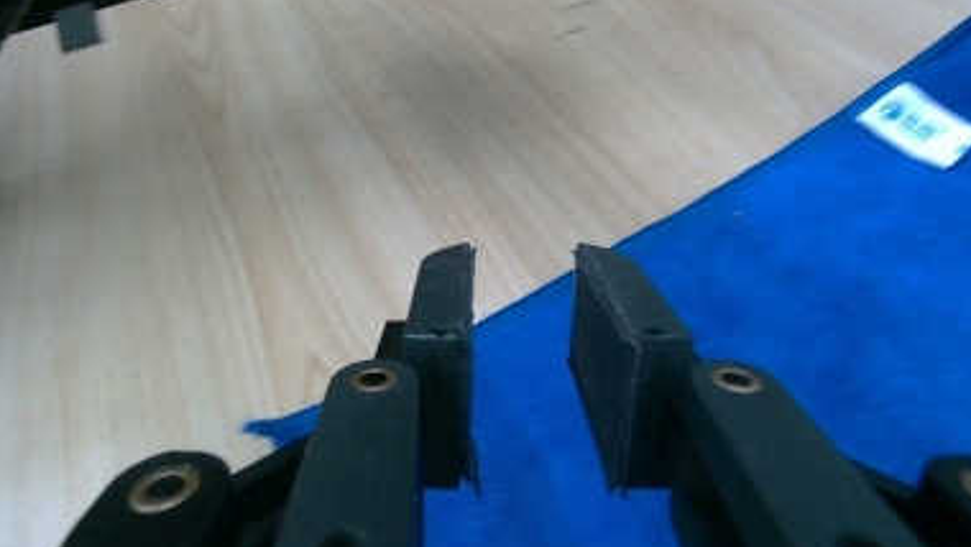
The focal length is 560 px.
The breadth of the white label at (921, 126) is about 0.022 m.
